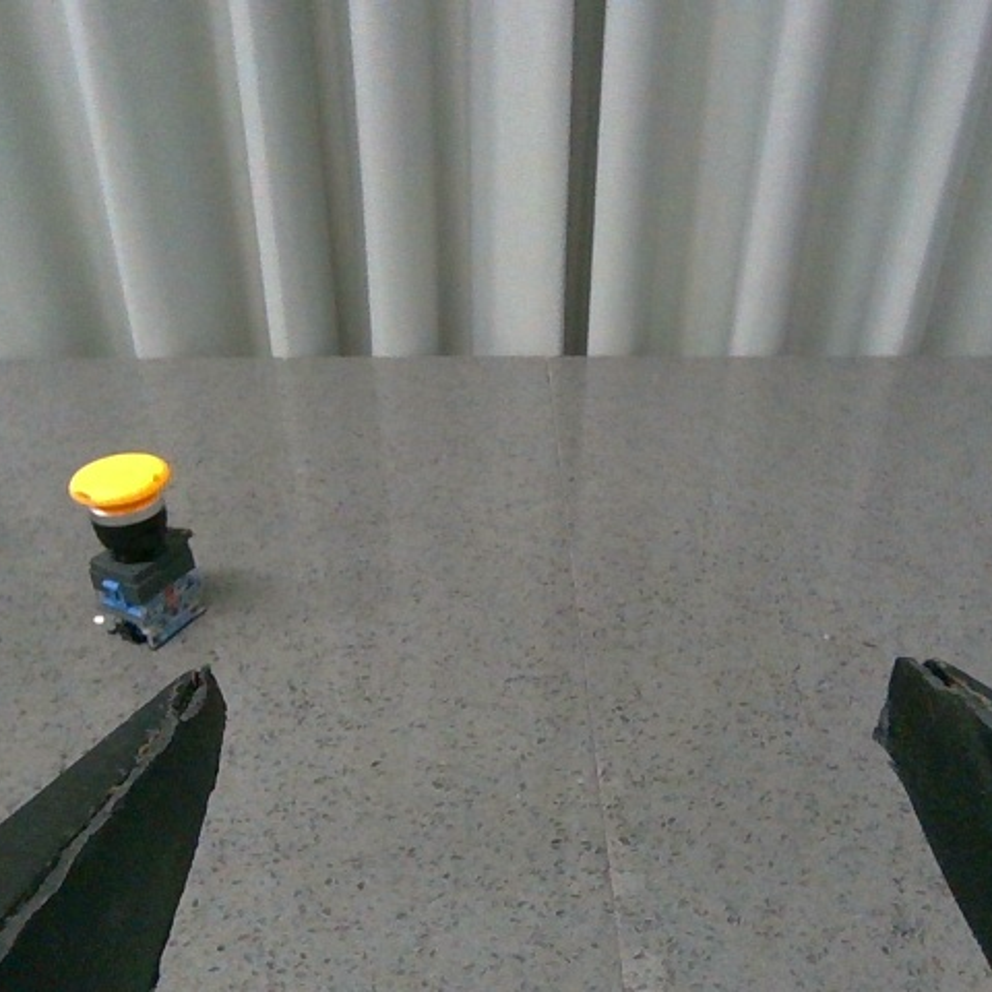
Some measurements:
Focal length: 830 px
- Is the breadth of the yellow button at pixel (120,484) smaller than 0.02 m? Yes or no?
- No
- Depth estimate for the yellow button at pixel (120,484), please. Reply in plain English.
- In camera coordinates, the yellow button at pixel (120,484) has a depth of 321 mm.
